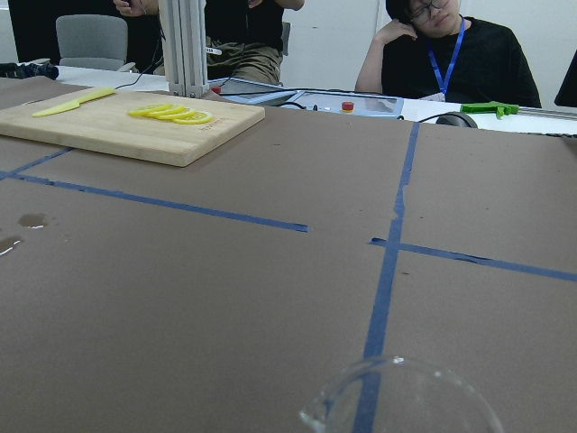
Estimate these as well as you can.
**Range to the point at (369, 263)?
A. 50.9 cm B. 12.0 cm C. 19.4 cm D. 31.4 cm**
D

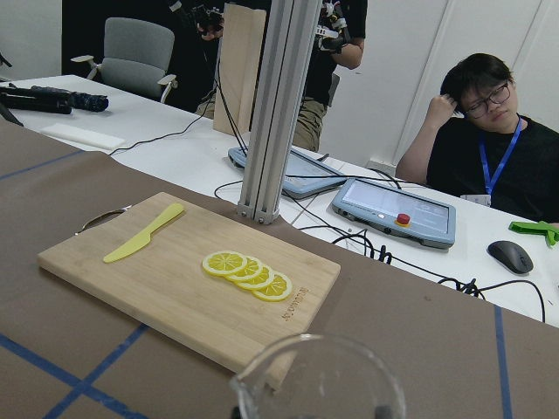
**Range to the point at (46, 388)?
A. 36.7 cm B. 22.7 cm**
A

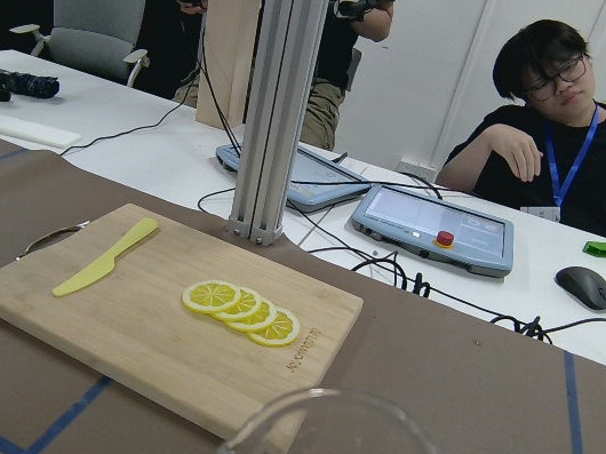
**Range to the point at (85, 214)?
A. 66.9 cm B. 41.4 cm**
A

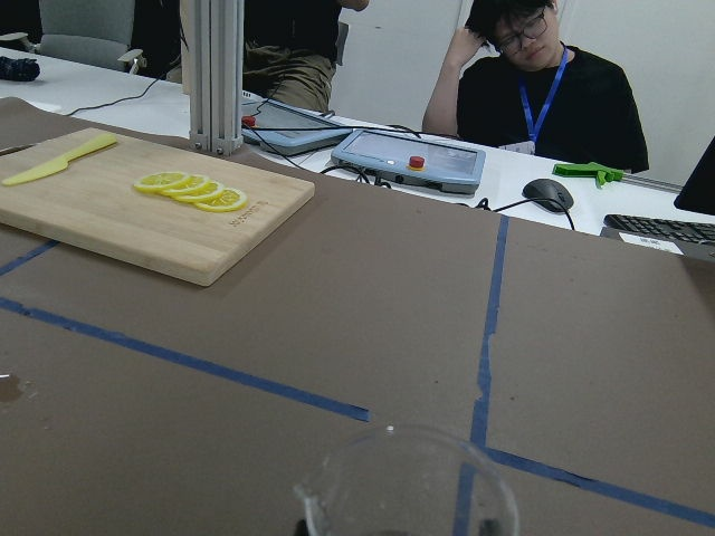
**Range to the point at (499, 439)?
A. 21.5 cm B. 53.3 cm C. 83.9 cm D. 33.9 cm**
D

